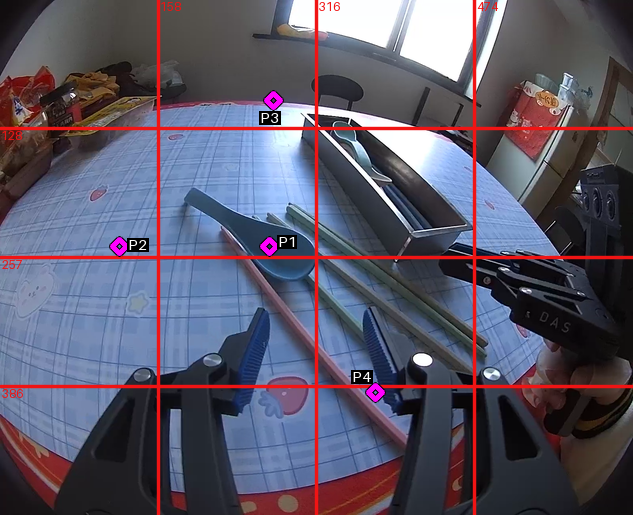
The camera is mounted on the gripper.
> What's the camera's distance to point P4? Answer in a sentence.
Measured from the camera, point P4 is 134 millimetres away.
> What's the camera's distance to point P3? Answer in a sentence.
Point P3 sits 1067 millimetres from the camera.
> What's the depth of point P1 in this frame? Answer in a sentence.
Along the camera's viewing axis, point P1 is 179 millimetres out.
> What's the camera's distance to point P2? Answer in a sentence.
The camera depth at point P2 is 160 millimetres.
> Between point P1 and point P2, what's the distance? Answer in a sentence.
distance from point P1 to point P2 is roughly 138 millimetres
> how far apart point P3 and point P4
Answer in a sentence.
The estimated distance from point P4 to point P3 is 1309 millimetres.
